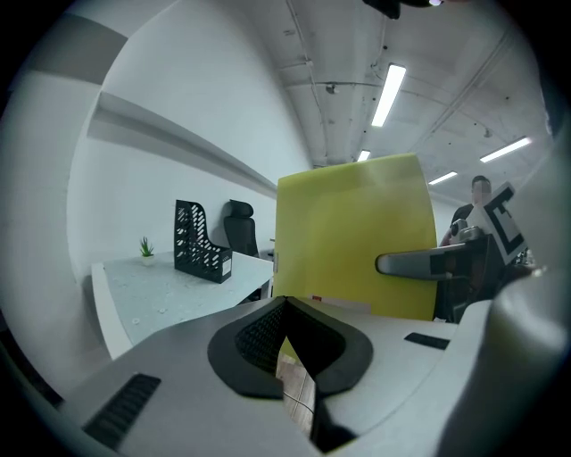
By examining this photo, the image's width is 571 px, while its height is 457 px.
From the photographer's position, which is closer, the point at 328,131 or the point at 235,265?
the point at 235,265

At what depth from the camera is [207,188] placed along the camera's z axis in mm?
963

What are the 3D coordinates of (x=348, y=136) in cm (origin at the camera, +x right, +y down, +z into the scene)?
(153.3, -229.6, 273.1)

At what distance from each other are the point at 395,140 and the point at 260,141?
342.5 centimetres

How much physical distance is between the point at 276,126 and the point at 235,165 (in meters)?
0.885

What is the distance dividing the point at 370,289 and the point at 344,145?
13.410 feet

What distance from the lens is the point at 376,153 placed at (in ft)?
10.379

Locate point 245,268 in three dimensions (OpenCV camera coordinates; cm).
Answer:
(-21.2, 20.5, 68.6)

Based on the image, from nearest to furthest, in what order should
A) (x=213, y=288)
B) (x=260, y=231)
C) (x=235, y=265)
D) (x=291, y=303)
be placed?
(x=291, y=303)
(x=213, y=288)
(x=235, y=265)
(x=260, y=231)

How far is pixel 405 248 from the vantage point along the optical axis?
0.125 metres

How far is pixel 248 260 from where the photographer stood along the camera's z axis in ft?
2.670

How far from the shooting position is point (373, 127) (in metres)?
2.233

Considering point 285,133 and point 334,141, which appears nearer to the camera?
point 285,133

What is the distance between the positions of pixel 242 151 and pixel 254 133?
0.292 metres

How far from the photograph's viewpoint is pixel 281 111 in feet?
5.052

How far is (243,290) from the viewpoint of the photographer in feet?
1.554

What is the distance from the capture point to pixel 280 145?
5.681 ft
